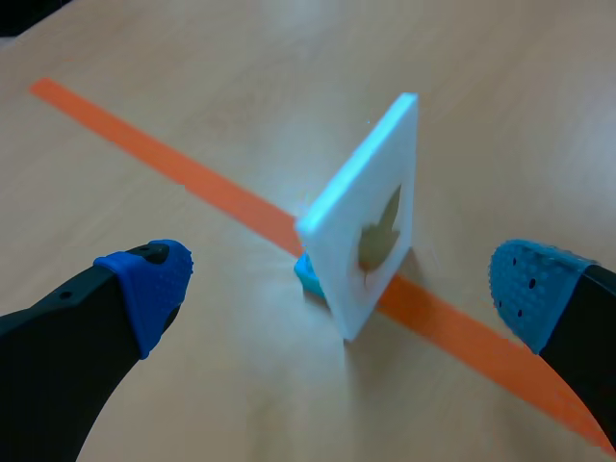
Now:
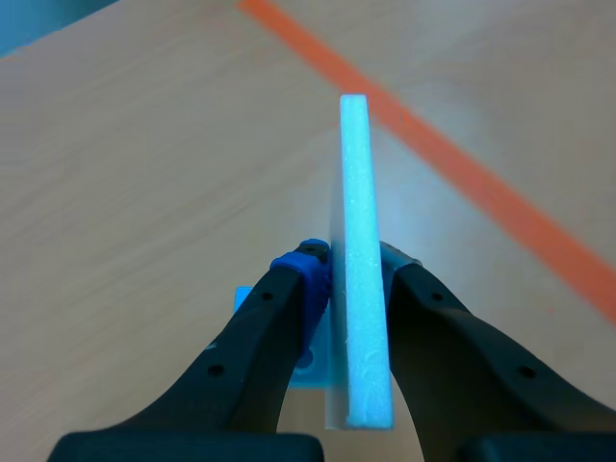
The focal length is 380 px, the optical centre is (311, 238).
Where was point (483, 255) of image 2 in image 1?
[246, 259]
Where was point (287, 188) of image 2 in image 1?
[78, 251]
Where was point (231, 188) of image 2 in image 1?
[26, 266]
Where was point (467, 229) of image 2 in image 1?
[231, 241]
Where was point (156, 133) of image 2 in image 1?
out of view
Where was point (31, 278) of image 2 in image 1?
out of view
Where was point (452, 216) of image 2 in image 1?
[219, 233]
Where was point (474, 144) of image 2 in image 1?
[232, 166]
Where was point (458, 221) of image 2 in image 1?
[224, 236]
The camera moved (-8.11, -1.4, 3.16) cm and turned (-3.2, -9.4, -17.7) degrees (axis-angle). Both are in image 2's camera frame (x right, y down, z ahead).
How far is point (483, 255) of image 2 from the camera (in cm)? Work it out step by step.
Match in image 1: (246, 259)
Lens distortion: small
Without the rotation = (246, 259) rotated by (3.2, 9.4, 17.7) degrees = (308, 227)
Shift in x = 308 − 483 = -175 px
Pixels from centre = 308 − 311 = -3 px
Depth = (focal length × move right − pixels from centre × move ahead) ÷ shift = (380 × (-8.11) − (-3) × 3.16) ÷ (-175) = (-3081.8 − (-9.48)) ÷ (-175) = -3072.32 ÷ (-175) = 17.6 cm
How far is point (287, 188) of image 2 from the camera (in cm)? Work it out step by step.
Match in image 1: (78, 251)
Lens distortion: small
Without the rotation = (78, 251) rotated by (3.2, 9.4, 17.7) degrees = (164, 173)
Shift in x = 164 − 287 = -123 px
Pixels from centre = 164 − 311 = -147 px
Depth = (focal length × move right − pixels from centre × move ahead) ÷ shift = (380 × (-8.11) − (-147) × 3.16) ÷ (-123) = (-3081.8 − (-464.52)) ÷ (-123) = -2617.28 ÷ (-123) = 21.3 cm
